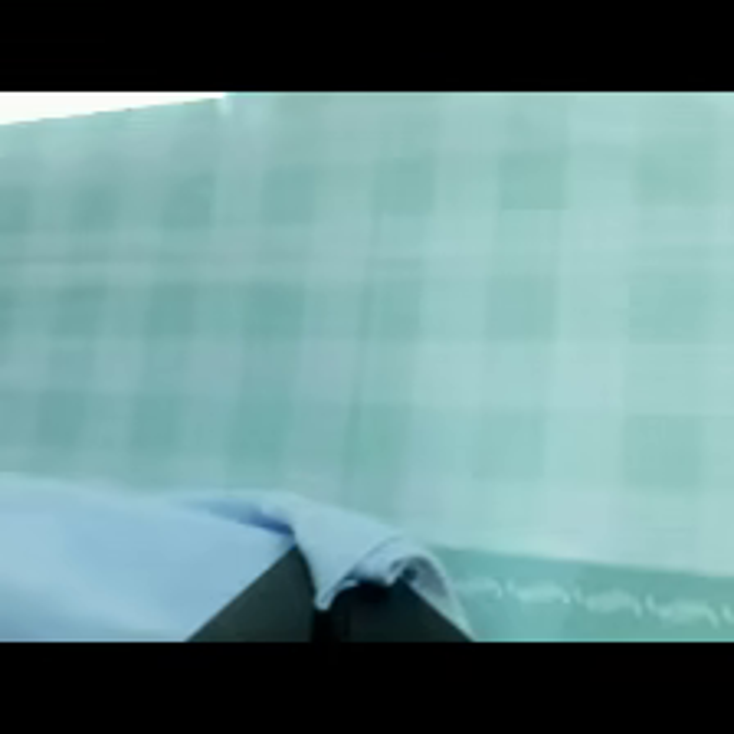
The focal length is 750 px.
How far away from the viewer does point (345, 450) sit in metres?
0.471

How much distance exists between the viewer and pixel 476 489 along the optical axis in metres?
0.440

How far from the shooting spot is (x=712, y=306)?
1.350ft

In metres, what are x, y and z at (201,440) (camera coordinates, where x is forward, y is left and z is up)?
(0.505, 0.079, -0.022)

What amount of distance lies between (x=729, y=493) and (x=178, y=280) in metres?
0.369

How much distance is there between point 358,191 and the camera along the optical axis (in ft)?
1.631

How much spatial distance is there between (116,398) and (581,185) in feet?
1.105

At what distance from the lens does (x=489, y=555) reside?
43.0 cm

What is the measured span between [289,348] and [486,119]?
0.628ft

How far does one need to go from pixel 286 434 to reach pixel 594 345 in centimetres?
19.4

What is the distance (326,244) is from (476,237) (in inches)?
3.90

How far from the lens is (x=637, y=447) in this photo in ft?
1.356

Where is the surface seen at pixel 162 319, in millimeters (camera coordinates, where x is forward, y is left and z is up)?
(533, 111, 63)

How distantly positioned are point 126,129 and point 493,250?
0.993 feet

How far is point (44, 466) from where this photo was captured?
54.5cm

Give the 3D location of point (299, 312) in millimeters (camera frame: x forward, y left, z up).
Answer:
(497, 12, 63)

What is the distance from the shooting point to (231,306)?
20.31 inches

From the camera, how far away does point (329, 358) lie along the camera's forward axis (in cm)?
48.5
